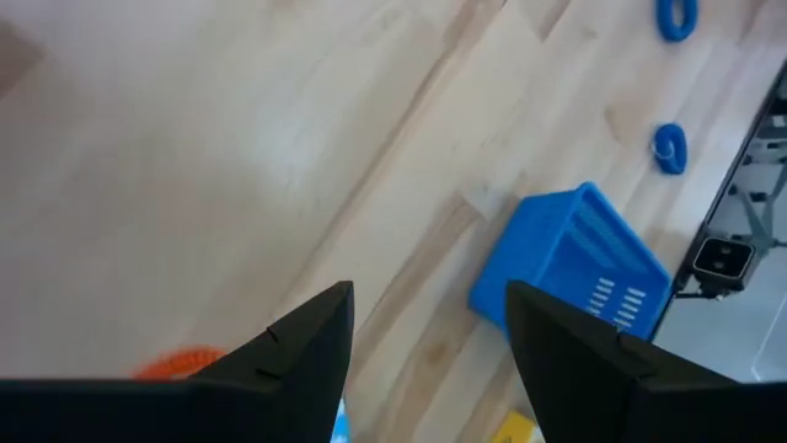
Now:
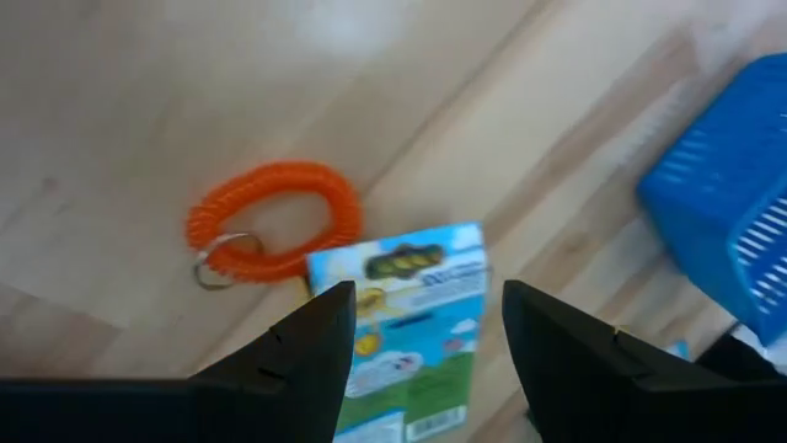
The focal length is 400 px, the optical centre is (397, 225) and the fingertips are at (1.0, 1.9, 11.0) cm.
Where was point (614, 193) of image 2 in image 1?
[451, 308]
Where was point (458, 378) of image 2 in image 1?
out of view
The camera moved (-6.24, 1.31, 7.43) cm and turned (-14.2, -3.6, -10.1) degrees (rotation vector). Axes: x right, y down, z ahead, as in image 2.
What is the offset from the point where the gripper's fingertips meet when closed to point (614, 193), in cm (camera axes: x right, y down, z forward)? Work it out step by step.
Same point in image 1: (451, 308)
Lens distortion: small
With the camera's turn undone = (451, 308) rotated by (14.2, 3.6, 10.1) degrees = (469, 219)
Parallax in x = 469 - 614 = -145 px
Pixels from centre = 469 - 397 = 72 px
Depth = (focal length × move right - pixels from centre × move ahead) / parallax = (400 × (-6.24) - 72 × 7.43) / (-145) = (-2496 - 534.96) / (-145) = -3030.96 / (-145) = 20.9 cm
Right of the camera = (x - centre x) × depth / focal length = (614 - 397) × 20.9 / 400 = 11.3 cm
Down from the camera = (y - centre y) × depth / focal length = (193 - 225) × 20.9 / 400 = -1.7 cm
From the fingertips = (right, down, depth) - fingertips = (11.3, -1.7, 20.9) - (1.0, 1.9, 11.0) = (10.3, -3.6, 9.9) cm
Between the fingers? no
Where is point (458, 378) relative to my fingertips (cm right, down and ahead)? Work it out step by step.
Same point in image 1: out of view, so can't triangulate
Depth ≈ 17.3 cm
Right of the camera = (x - centre x) × depth / focal length = (458 - 397) × 17.3 / 400 = 2.6 cm
Down from the camera = (y - centre y) × depth / focal length = (378 - 225) × 17.3 / 400 = 6.6 cm
From the fingertips = (right, down, depth) - fingertips = (2.6, 6.6, 17.3) - (1.0, 1.9, 11.0) = (1.6, 4.7, 6.3) cm
Between the fingers? no
